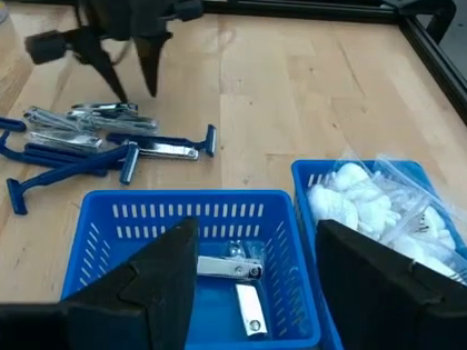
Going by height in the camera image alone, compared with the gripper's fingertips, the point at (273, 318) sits lower.
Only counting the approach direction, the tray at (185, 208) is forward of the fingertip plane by 0.150 m.
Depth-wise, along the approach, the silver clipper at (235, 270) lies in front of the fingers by 0.132 m.
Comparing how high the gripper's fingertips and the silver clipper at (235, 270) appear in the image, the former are higher.
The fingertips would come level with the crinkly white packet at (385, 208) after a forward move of 0.127 m.
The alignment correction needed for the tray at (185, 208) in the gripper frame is 0.037 m left and 0.068 m down.
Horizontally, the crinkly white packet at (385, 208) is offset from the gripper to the right.
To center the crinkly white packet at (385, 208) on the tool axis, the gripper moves 0.104 m right and 0.056 m down.
